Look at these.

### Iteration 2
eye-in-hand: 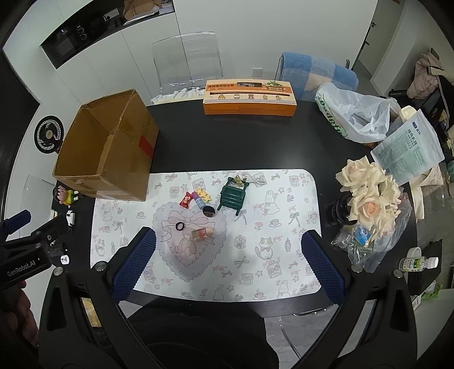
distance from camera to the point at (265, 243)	0.47 m
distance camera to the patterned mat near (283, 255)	0.46 m
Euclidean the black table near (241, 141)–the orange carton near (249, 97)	0.17 m
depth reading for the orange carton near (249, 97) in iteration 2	0.58 m
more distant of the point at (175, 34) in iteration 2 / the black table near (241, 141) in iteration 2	the point at (175, 34) in iteration 2

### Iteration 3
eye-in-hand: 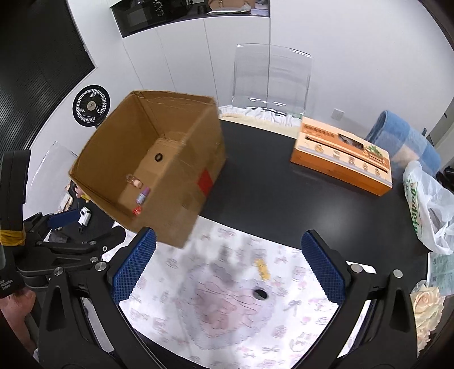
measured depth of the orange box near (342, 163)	0.40 m
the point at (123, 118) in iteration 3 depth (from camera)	0.41 m
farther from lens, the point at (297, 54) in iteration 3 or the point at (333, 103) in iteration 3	the point at (333, 103) in iteration 3
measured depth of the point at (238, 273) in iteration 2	0.45 m
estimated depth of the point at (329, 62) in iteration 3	0.77 m
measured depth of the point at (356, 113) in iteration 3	0.98 m
